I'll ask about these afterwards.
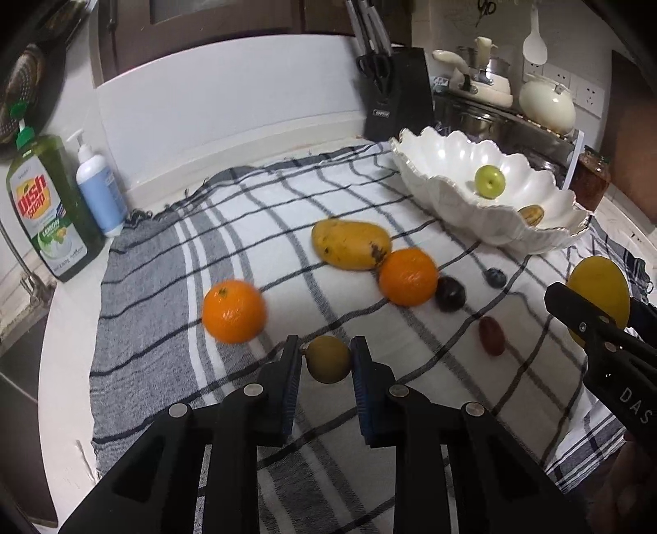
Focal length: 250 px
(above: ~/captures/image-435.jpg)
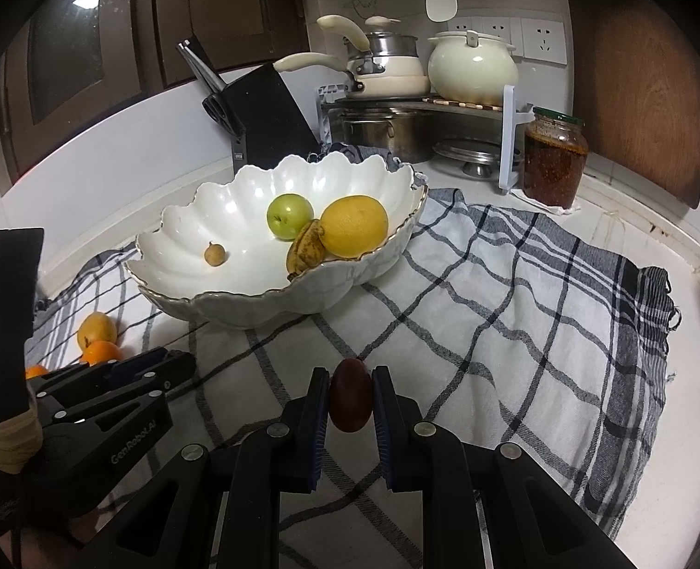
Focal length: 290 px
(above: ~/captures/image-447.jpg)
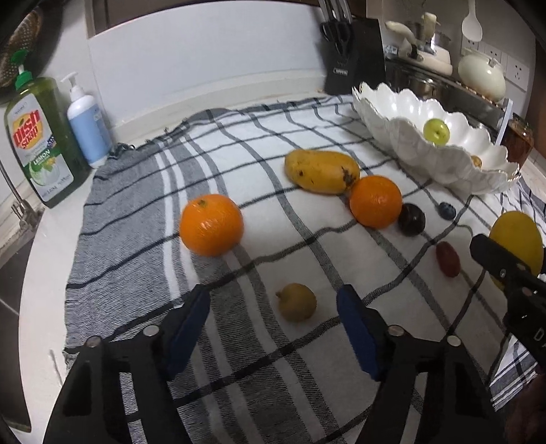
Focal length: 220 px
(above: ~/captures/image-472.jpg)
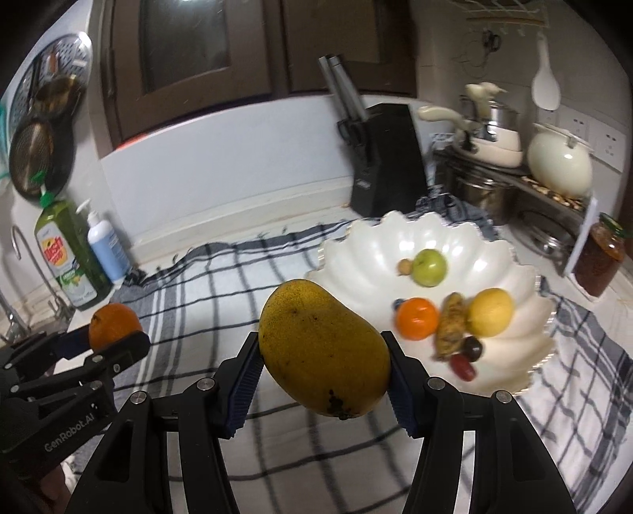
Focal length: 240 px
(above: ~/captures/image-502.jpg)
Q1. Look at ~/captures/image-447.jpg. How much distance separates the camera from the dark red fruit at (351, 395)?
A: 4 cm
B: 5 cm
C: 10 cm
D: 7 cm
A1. C

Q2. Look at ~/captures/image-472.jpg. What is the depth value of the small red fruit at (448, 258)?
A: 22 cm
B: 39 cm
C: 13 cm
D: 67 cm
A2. C

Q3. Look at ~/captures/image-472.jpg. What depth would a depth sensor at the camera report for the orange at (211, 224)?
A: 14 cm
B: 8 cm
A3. A

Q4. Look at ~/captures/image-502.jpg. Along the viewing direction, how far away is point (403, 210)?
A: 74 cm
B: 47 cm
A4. B

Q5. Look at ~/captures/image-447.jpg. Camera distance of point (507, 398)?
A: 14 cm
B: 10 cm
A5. A

